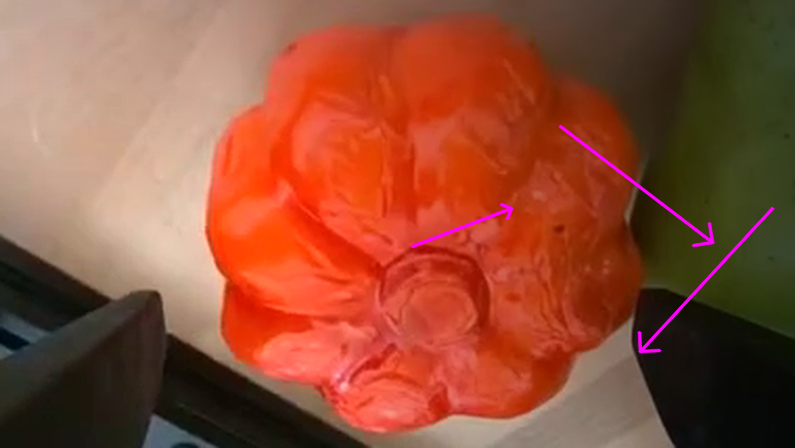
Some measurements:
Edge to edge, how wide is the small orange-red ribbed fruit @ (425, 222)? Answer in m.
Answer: 0.061
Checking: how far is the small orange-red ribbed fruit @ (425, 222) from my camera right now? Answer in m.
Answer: 0.094
